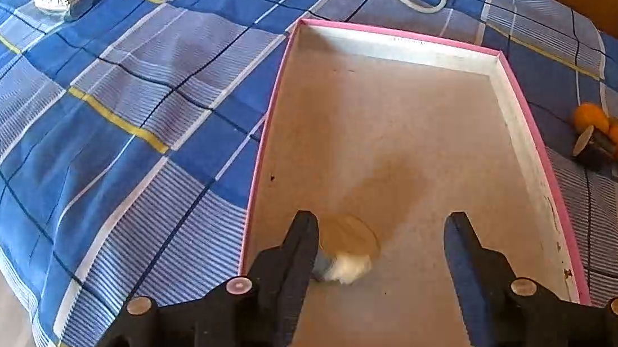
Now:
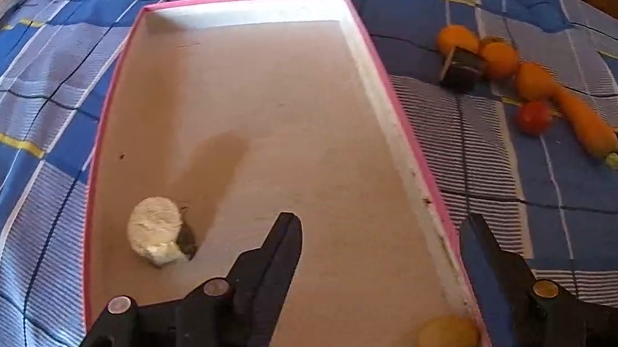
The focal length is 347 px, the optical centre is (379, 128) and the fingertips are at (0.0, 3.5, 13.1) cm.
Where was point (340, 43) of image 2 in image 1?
[490, 101]
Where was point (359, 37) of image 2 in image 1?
[515, 102]
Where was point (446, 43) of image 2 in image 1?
[582, 120]
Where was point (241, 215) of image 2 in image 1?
[403, 257]
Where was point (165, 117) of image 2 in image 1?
[323, 143]
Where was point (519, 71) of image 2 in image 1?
out of view
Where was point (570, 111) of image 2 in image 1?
out of view
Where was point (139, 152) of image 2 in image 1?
[294, 175]
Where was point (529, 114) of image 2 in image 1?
out of view
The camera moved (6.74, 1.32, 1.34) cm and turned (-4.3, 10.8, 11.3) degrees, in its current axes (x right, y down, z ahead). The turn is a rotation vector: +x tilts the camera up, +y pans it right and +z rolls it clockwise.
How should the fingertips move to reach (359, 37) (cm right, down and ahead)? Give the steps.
Match in image 1: (515, 102)
Lens distortion: too large to triangulate
Estimated depth ≈ 26.5 cm
Right of the camera ≈ -1.6 cm
Down from the camera ≈ -7.2 cm
Offset = (right, down, depth) - fingertips = (-1.6, -7.2, 26.5) - (0.0, 3.5, 13.1) = (-1.6, -10.7, 13.4) cm
Would closing now pinch that exact spot? no
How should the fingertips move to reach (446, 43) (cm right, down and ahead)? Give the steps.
Match in image 1: (582, 120)
Lens distortion: too large to triangulate
Estimated depth ≈ 30.5 cm
Right of the camera ≈ 6.1 cm
Down from the camera ≈ -7.8 cm
Offset = (right, down, depth) - fingertips = (6.1, -7.8, 30.5) - (0.0, 3.5, 13.1) = (6.1, -11.3, 17.4) cm
Would closing now pinch that exact spot? no
